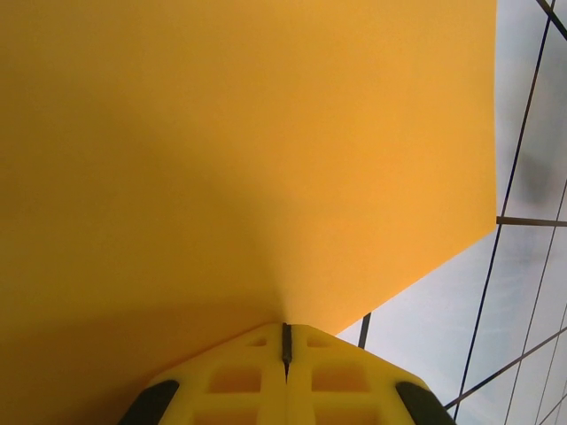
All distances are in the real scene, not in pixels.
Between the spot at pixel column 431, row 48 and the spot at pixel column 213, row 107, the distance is 8.1 centimetres.
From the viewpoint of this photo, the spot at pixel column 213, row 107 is 7.0 centimetres away.
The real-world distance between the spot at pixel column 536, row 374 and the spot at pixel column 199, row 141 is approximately 35.5 centimetres.
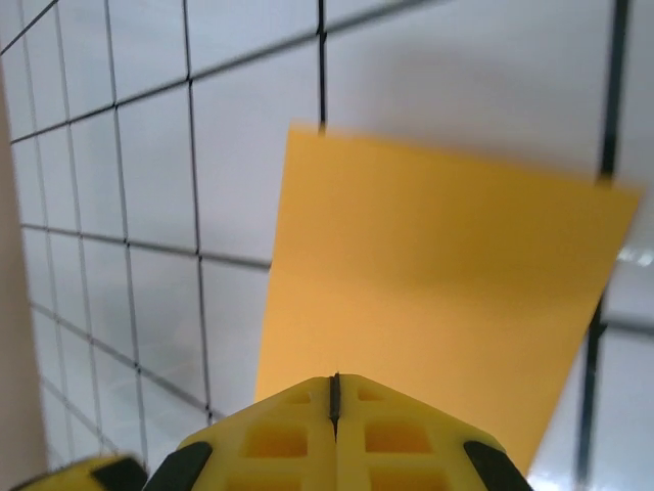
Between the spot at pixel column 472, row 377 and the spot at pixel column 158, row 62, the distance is 24.5 centimetres.
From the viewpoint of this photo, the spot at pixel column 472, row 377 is 13.1 centimetres away.
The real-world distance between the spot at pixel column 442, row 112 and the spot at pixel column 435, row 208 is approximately 3.2 centimetres.
